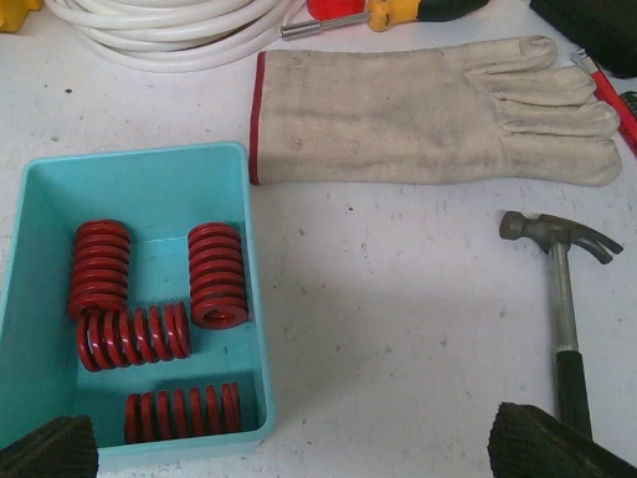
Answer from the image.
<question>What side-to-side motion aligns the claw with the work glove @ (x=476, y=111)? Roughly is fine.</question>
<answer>13 cm right, approximately.</answer>
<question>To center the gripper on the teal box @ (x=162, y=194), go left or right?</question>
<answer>For the teal box @ (x=162, y=194), it's left.</answer>
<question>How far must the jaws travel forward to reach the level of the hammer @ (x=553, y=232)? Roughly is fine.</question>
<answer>19 cm more.</answer>
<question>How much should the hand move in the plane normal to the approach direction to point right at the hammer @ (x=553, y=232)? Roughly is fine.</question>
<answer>It's 16 cm right and 4 cm down.</answer>
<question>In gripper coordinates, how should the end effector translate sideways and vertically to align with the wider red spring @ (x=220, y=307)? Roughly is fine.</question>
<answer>Move 3 cm left and 5 cm down.</answer>
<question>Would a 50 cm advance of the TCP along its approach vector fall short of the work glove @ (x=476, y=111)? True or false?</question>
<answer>False.</answer>
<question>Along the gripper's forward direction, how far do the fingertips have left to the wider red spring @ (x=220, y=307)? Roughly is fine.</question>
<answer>Roughly 14 cm.</answer>
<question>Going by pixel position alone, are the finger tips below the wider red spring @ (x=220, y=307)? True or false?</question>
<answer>True.</answer>
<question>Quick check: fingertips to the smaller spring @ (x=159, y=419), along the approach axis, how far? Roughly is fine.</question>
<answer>9 cm.</answer>
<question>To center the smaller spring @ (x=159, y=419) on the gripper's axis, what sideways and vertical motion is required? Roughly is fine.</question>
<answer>Move 6 cm left and 8 cm down.</answer>
